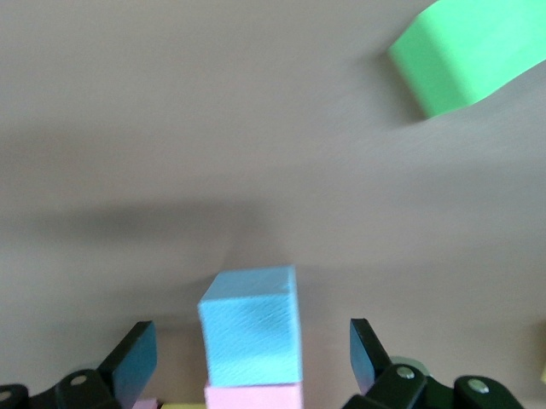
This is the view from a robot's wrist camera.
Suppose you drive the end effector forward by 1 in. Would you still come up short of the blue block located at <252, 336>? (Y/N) Y
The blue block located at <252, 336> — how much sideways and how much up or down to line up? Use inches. 0 to the left; 1 down
